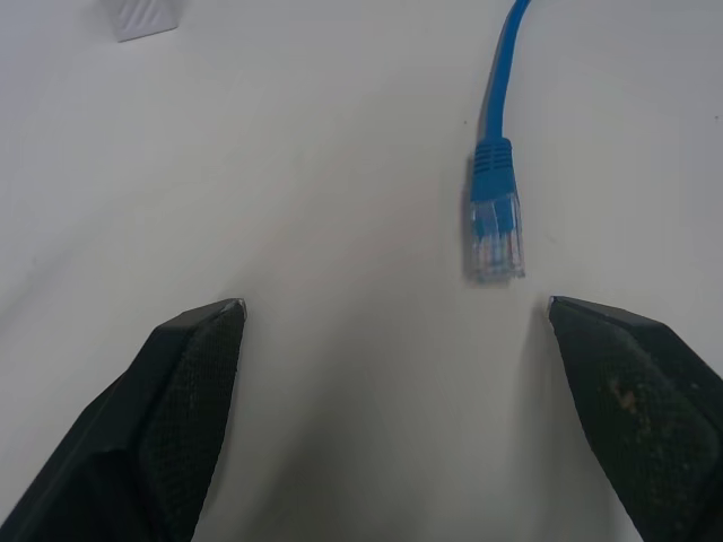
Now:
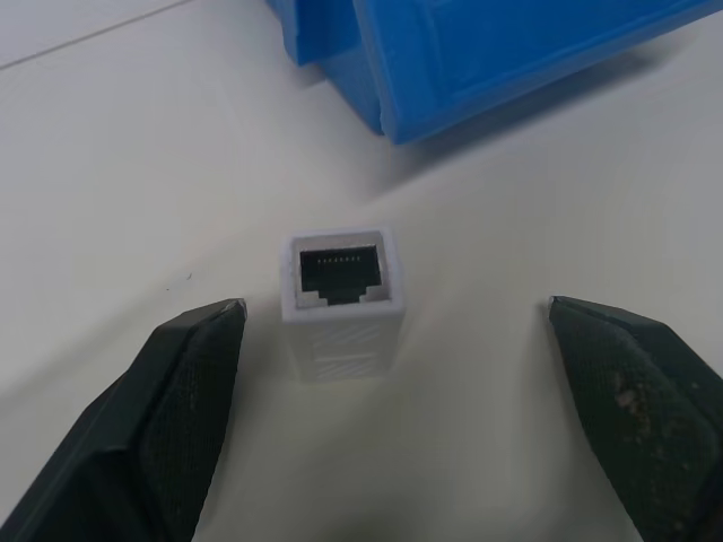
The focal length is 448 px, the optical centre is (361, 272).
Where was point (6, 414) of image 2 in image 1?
out of view
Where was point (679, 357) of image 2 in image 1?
on the gripper
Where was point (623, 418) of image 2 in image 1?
on the gripper
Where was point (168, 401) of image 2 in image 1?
on the gripper
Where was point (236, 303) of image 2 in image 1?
on the gripper
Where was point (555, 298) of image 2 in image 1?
on the gripper
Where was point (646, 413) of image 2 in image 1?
on the gripper
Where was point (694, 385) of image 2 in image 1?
on the gripper
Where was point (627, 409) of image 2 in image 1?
on the gripper
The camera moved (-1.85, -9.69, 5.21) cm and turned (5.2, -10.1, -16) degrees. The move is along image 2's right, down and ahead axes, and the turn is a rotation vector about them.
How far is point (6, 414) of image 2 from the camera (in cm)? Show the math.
Match in image 1: out of view, so can't triangulate
Depth by eye ≈ 9.5 cm
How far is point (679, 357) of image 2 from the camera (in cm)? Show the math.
Match in image 1: it moves with the camera, so can't triangulate
Depth by eye ≈ 6.6 cm
